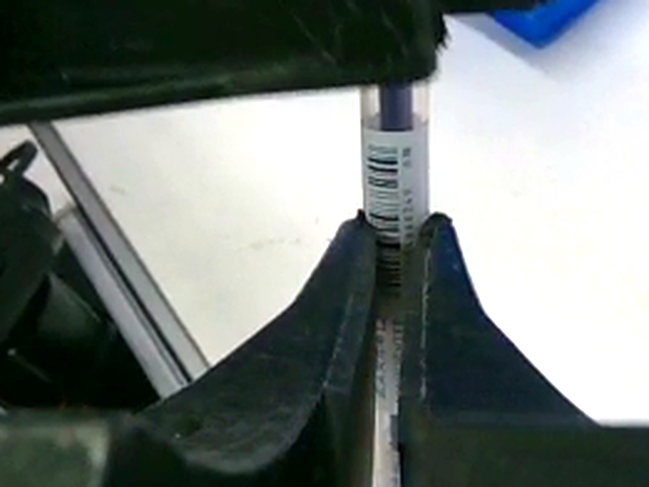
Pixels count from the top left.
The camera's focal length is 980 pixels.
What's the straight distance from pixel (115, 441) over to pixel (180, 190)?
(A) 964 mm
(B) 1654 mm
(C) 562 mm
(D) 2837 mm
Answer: (C) 562 mm
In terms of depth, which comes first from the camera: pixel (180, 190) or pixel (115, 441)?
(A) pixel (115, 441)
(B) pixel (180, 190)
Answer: (A) pixel (115, 441)
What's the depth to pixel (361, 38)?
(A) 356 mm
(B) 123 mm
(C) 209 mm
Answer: (B) 123 mm
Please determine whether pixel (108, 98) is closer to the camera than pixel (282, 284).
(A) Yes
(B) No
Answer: (A) Yes
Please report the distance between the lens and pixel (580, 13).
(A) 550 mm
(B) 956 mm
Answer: (A) 550 mm
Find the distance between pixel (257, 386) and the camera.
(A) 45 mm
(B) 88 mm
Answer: (B) 88 mm
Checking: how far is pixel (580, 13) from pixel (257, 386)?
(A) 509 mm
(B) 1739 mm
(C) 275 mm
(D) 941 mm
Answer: (A) 509 mm
